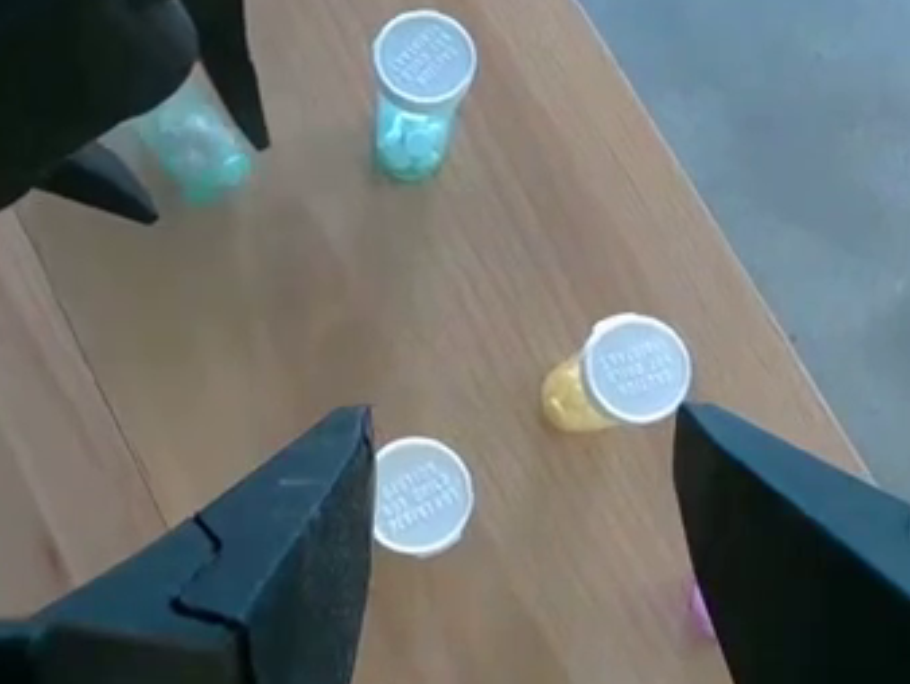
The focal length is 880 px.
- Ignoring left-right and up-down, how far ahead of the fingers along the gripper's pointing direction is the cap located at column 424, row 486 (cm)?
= 7.3
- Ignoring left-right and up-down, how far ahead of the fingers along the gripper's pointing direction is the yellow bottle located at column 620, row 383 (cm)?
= 9.3
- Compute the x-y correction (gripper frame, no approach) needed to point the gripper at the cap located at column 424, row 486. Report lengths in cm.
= 1.8 to the left and 5.6 down
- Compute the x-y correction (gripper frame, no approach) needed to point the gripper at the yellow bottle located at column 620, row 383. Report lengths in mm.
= 29 to the right and 40 down
